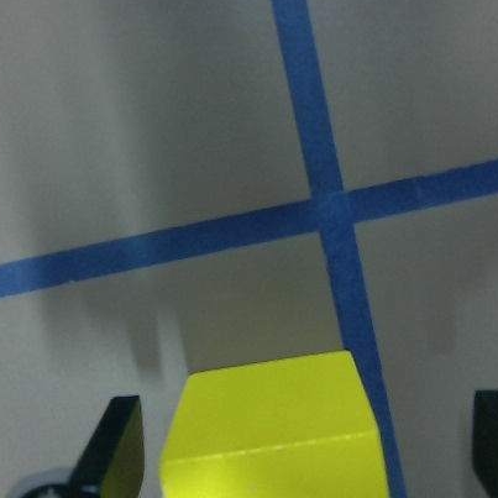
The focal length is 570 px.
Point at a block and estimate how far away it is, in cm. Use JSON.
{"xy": [279, 429], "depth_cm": 13.3}
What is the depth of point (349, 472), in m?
0.126
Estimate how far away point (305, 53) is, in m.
0.165
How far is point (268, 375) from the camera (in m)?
0.164
